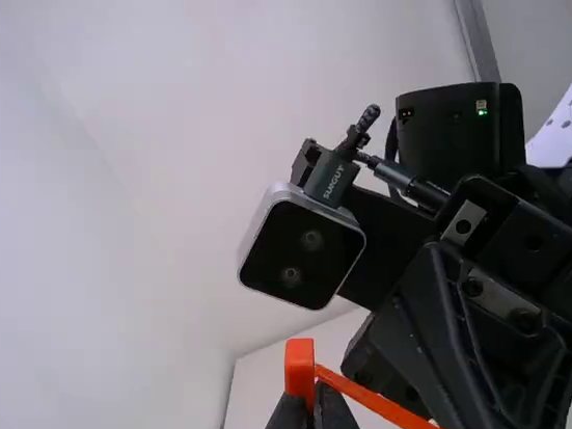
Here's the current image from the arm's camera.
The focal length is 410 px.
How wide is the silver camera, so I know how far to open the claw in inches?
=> Approximately 1.7 inches
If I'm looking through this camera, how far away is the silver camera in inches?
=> Approximately 6.4 inches
